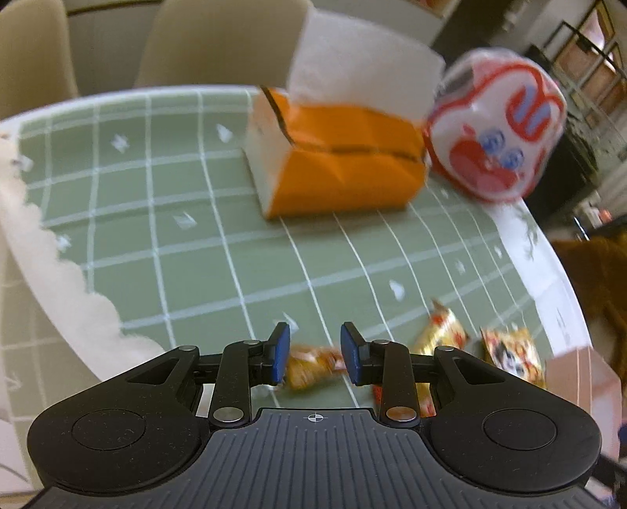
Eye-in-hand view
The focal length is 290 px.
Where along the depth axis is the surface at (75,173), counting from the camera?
17.9 cm

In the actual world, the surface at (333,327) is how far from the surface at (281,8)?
69.5 cm

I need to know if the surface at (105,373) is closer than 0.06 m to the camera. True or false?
false

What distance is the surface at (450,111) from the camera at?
28.1 cm

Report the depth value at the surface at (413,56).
17.5 cm

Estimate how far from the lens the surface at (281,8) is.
48.9 cm

